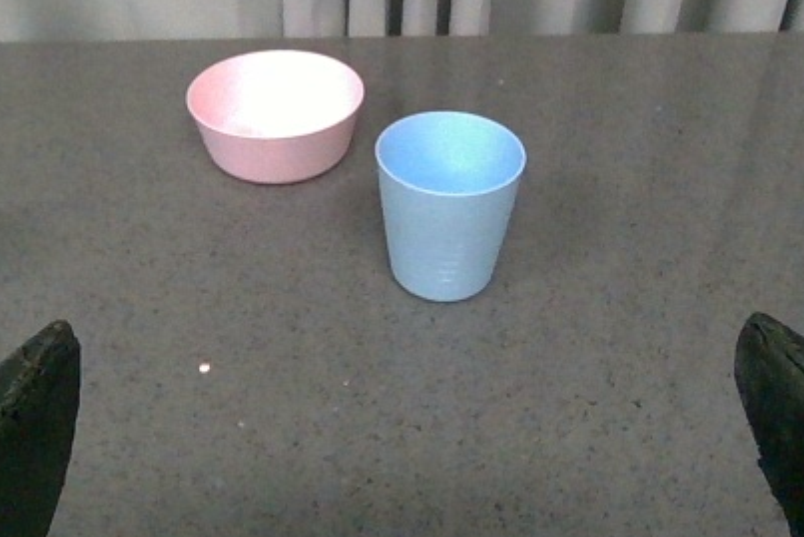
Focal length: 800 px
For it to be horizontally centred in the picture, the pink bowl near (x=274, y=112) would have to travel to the right.
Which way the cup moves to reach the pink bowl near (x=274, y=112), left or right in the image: left.
